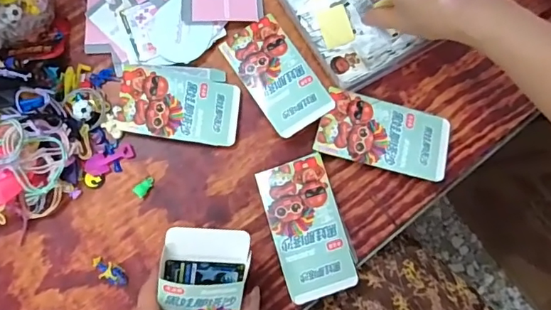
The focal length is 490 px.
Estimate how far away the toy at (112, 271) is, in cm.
46.7
